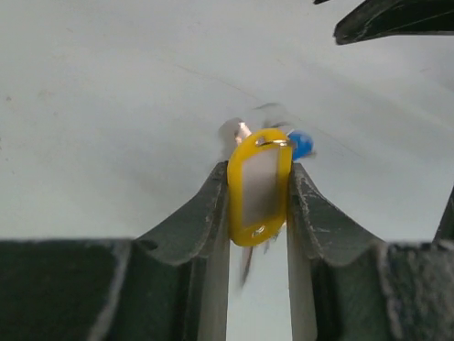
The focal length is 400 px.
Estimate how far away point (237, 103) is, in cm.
43.9
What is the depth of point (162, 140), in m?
0.41
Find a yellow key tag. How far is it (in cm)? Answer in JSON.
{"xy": [262, 157], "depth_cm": 11.8}
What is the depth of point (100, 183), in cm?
38.7
